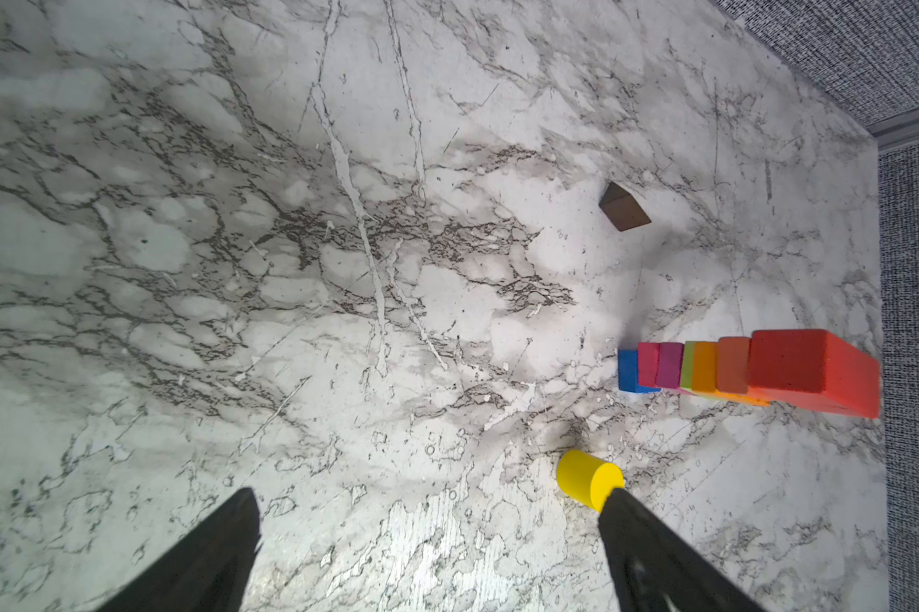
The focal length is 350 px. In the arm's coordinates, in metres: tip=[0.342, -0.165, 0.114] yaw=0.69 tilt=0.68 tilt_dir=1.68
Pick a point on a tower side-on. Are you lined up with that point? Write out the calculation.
Tower side-on: at (729, 369)
Where the gripper would land if lowered vertically: (345, 423)
Gap right in the image ≈ 0.198 m
Gap up in the image ≈ 0.027 m
Image right, in the arm's axes = (cos(yaw), sin(yaw)) = (cos(0.69), sin(0.69)) = (0.771, 0.637)
Image up, in the arm's axes = (-sin(yaw), cos(yaw)) = (-0.637, 0.771)
Move = gap right * image right + gap up * image up = 0.198 * (0.771, 0.637) + 0.027 * (-0.637, 0.771) = (0.135, 0.147) m
Target = tip + move = (0.342, -0.165) + (0.135, 0.147) = (0.477, -0.018) m
Distance to move = sqrt(0.135^2 + 0.147^2) = 0.200 m
Lined up (within 0.02 m)? 0.200 >= 0.02, so no
